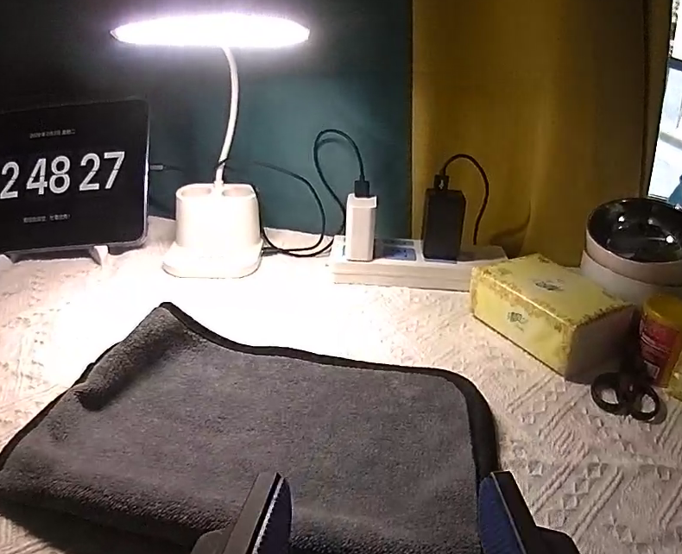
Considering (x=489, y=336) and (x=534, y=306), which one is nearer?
(x=534, y=306)

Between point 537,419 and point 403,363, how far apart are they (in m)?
0.11

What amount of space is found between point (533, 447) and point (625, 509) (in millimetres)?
77

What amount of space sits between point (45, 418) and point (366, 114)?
0.42 m

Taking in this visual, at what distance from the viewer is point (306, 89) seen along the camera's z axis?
1.791 feet

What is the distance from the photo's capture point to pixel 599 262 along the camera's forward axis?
0.44 m

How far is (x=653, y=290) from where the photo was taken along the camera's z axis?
410 mm

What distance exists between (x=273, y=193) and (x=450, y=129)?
0.21 meters

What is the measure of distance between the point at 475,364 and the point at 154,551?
0.919 feet

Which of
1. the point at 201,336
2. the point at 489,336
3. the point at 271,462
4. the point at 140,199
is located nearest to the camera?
the point at 271,462

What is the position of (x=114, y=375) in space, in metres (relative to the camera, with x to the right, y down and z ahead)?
(-0.157, 0.064, 0.339)

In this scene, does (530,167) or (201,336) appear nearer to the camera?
(201,336)

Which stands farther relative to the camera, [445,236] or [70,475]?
[445,236]

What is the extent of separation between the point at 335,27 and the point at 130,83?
26.0 cm

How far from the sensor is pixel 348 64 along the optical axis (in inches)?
20.88

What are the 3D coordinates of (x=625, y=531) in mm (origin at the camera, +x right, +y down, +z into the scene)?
(165, 145, 251)

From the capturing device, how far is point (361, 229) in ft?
1.70

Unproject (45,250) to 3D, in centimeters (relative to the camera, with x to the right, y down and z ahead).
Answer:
(-34.5, -4.0, 55.4)

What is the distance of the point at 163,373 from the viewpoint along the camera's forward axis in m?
0.37

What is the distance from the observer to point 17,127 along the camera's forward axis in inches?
21.69

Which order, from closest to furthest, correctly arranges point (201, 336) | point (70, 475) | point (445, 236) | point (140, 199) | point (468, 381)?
point (70, 475), point (468, 381), point (201, 336), point (445, 236), point (140, 199)

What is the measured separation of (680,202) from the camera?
0.49 metres

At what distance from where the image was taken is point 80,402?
1.054ft
